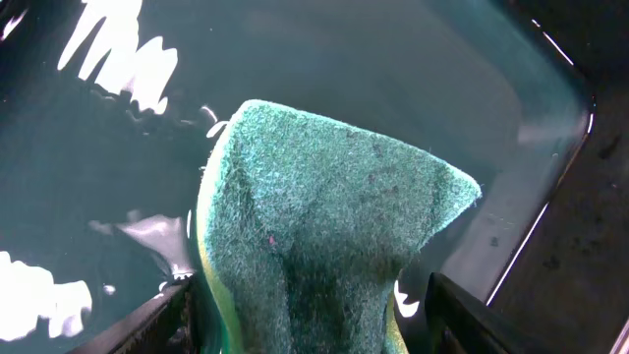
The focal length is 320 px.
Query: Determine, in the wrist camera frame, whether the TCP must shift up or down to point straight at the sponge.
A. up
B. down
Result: A
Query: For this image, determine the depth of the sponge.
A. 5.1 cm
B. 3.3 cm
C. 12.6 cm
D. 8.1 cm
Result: D
